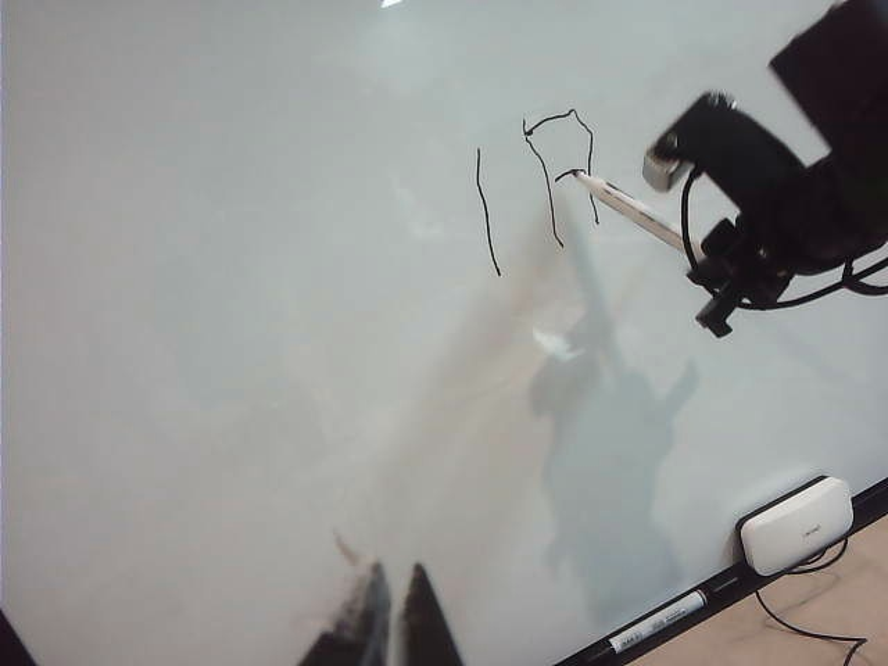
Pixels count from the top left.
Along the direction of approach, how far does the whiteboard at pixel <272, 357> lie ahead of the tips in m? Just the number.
0.346

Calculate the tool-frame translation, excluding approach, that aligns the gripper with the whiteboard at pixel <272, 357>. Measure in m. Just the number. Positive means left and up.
[0.134, -0.169]

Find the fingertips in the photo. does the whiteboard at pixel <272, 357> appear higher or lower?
higher

